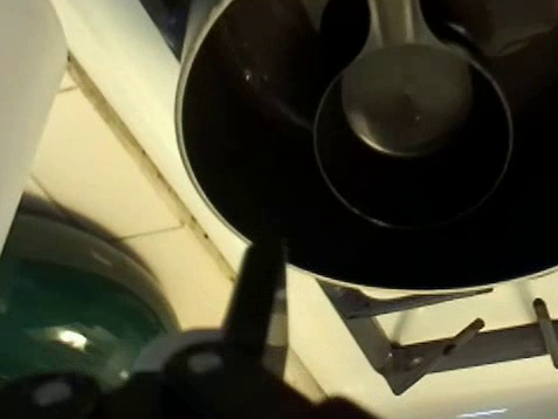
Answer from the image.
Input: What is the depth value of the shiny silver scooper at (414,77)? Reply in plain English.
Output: Depth: 386 millimeters.
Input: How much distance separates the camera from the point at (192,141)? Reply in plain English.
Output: 298 millimeters from the camera.
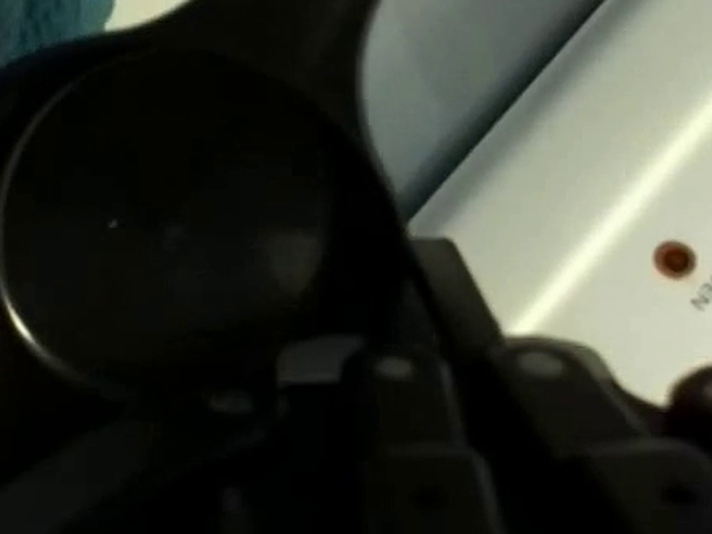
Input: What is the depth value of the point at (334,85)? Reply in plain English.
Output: Depth: 153 millimeters.
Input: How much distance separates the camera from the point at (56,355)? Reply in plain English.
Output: 177 millimeters from the camera.
